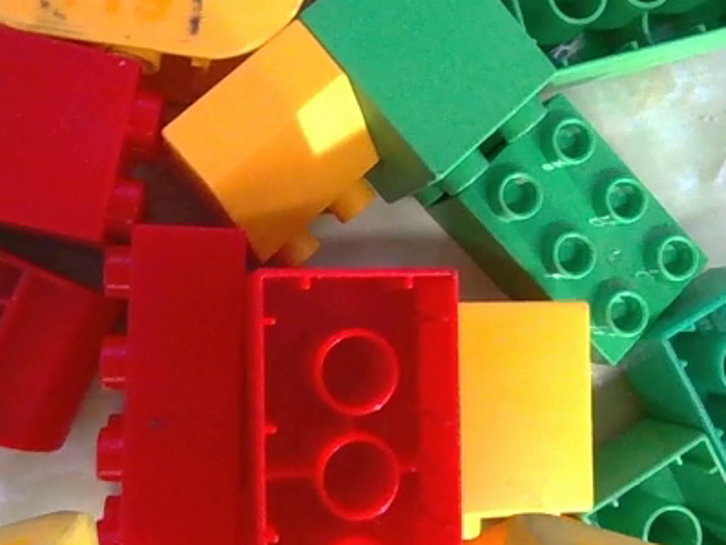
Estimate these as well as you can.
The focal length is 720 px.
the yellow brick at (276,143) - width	3.1 cm
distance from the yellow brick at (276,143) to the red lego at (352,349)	3.9 cm
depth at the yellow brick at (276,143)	12.5 cm
